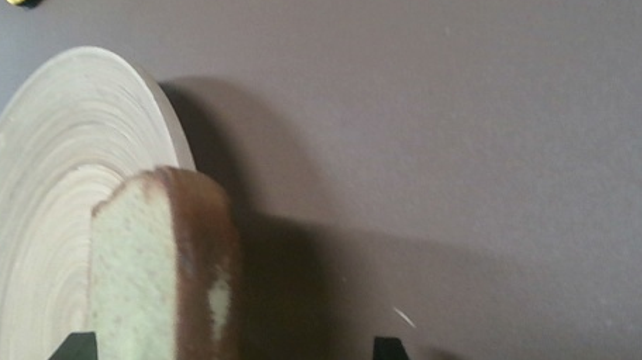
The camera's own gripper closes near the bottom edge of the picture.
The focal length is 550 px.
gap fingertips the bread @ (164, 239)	44 mm
